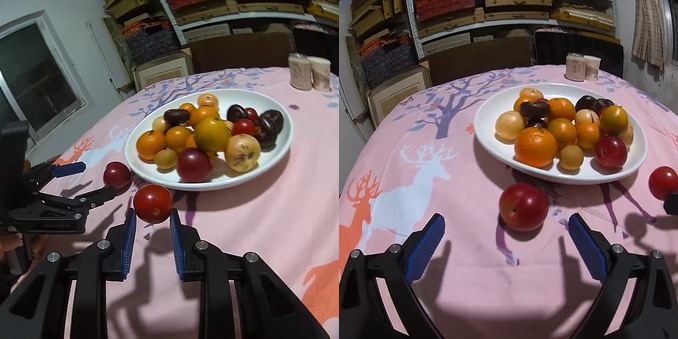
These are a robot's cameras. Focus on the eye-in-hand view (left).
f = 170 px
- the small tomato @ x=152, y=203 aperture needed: 28 millimetres.
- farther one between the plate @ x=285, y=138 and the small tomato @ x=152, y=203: The plate.
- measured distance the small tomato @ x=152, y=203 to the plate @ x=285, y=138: 169 millimetres.
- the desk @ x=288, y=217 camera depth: 114 millimetres.
